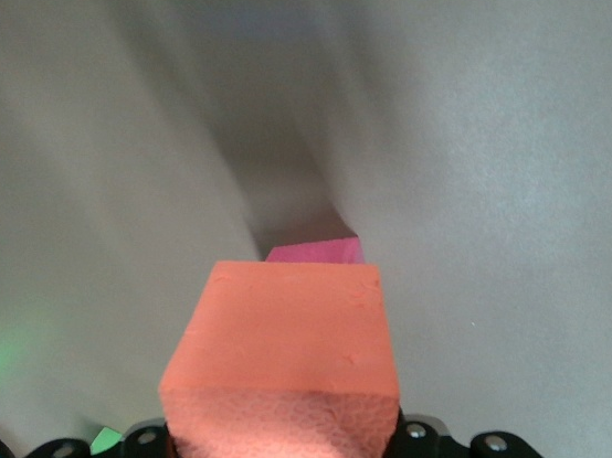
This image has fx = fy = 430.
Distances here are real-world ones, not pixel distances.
From pixel (341, 330) to pixel (414, 189) it is 151 mm.
For pixel (578, 30) versus pixel (523, 255), the deeper object is pixel (523, 255).
Looking at pixel (341, 330) and pixel (153, 234), the camera sits closer to pixel (341, 330).
Between pixel (231, 217) and pixel (583, 235), the nearer to the camera turns out to be pixel (583, 235).
